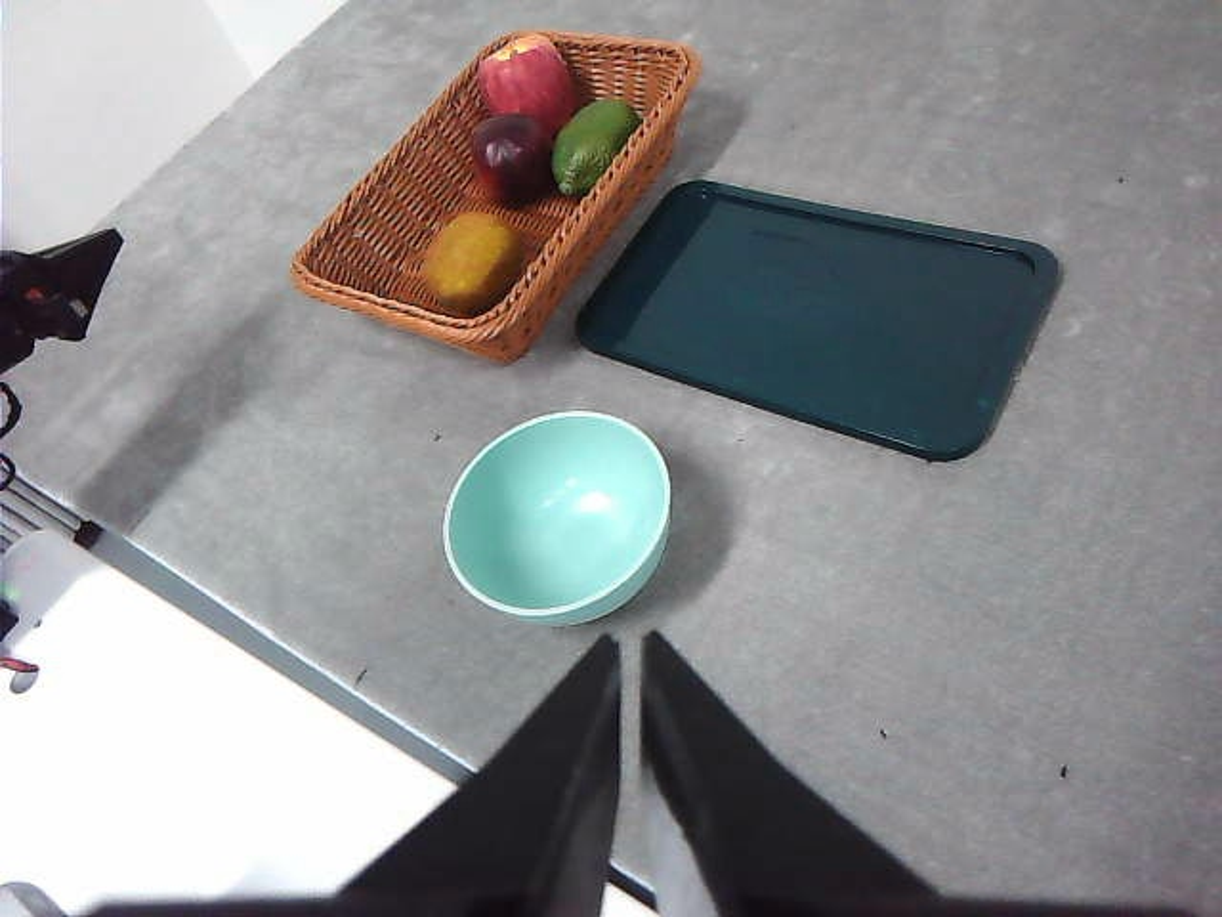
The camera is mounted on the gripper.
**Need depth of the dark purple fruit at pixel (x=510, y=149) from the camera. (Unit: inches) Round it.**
approx. 24 inches

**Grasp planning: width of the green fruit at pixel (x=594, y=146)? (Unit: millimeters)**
approx. 43 millimeters

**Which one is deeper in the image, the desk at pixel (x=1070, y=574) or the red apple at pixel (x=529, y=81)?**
the red apple

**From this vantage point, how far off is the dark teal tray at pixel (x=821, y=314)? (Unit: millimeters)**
approx. 533 millimeters

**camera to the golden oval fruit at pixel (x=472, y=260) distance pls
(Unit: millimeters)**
approx. 563 millimeters

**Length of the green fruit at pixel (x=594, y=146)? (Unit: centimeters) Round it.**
approx. 7 centimeters

